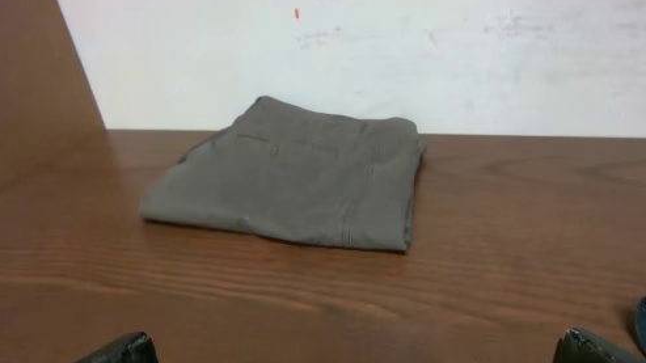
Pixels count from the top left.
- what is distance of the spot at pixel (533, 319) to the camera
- around 29.7 centimeters
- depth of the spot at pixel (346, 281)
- around 35.5 centimeters
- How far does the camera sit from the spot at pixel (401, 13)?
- around 53.6 centimeters
